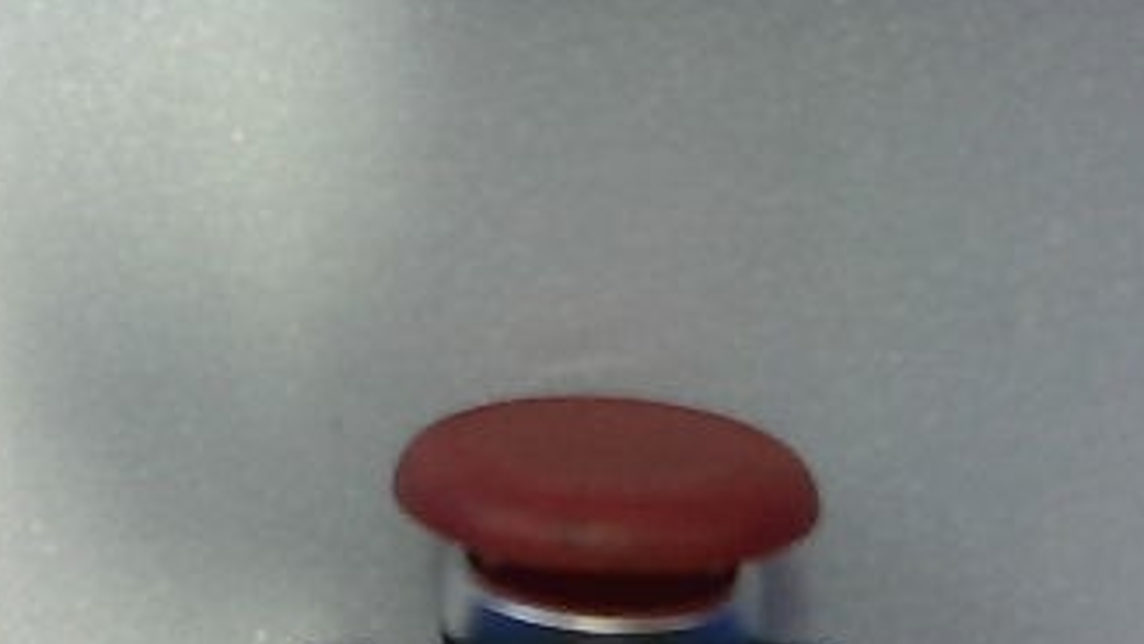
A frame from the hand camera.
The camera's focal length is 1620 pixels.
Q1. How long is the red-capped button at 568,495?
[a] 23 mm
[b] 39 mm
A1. [b] 39 mm

